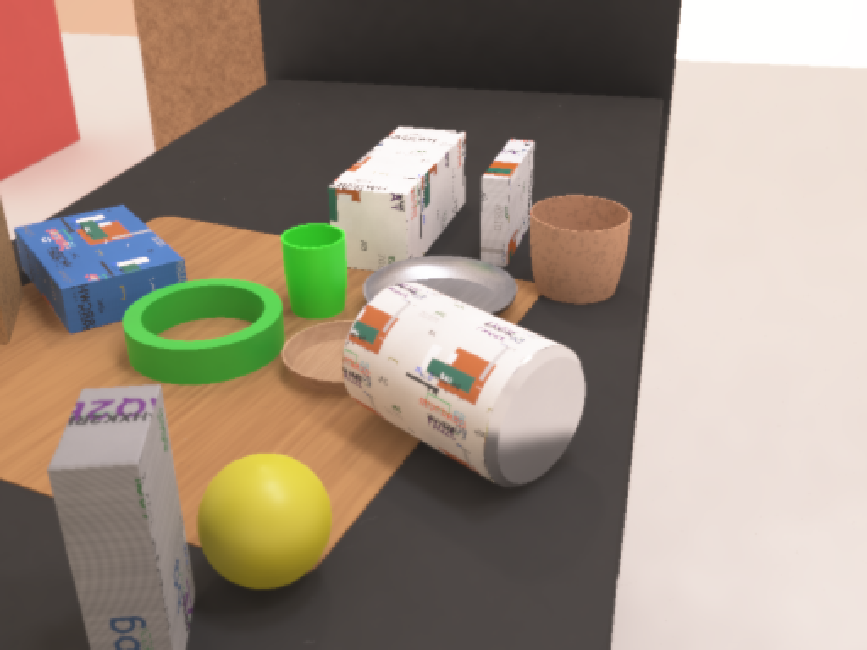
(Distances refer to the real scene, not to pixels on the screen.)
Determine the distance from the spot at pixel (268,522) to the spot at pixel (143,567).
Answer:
0.057 meters
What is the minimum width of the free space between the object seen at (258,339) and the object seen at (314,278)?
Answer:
0.014 meters
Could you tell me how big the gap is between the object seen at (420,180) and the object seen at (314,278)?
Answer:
0.044 meters
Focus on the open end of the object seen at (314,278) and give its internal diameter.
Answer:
0.039 meters
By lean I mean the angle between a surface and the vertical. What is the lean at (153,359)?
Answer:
0 degrees
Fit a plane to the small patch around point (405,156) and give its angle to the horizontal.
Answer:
0 degrees
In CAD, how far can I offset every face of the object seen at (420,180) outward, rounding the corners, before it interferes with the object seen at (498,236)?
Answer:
0.044 meters
